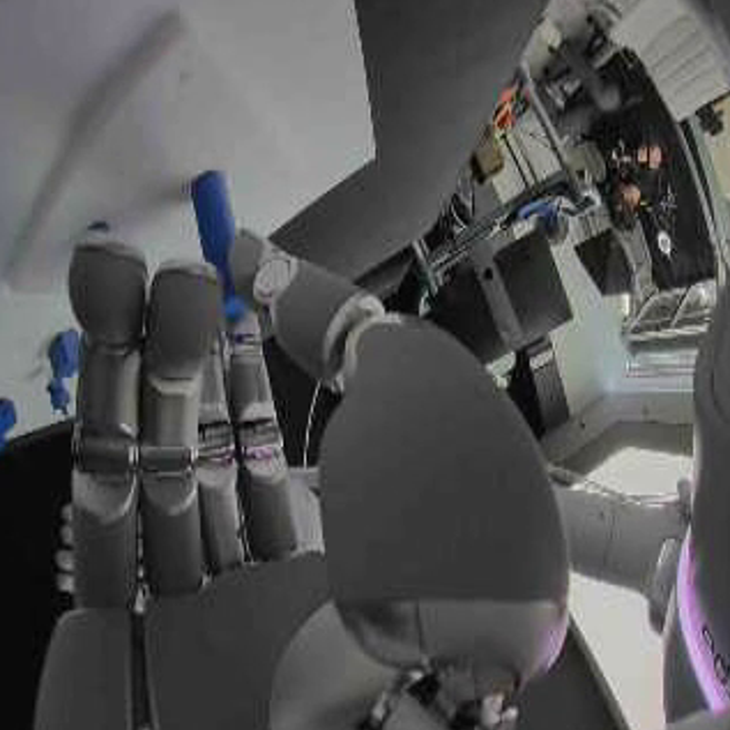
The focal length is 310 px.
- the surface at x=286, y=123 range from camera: 0.12 metres
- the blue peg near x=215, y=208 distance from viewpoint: 0.11 metres
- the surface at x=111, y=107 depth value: 0.06 metres
